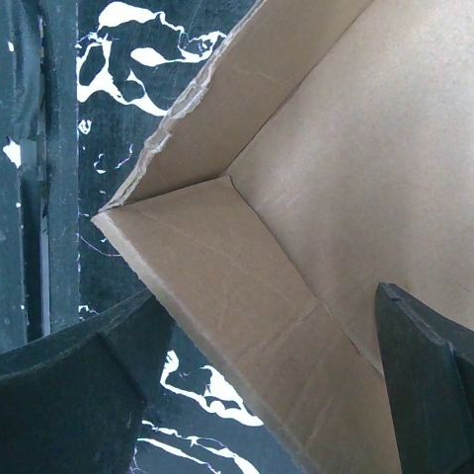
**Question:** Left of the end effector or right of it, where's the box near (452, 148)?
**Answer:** Confirmed: right.

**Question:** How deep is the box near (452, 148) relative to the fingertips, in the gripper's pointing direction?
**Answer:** I'd say 2.8 centimetres.

